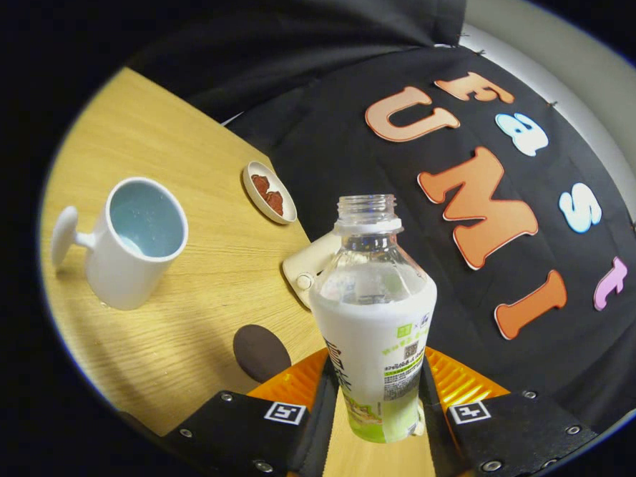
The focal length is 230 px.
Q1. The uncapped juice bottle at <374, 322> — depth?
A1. 77 millimeters

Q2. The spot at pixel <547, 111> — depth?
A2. 463 millimeters

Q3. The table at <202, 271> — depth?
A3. 267 millimeters

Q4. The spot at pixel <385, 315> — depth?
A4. 76 millimeters

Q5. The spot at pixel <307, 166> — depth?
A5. 700 millimeters

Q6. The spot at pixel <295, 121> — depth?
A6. 754 millimeters

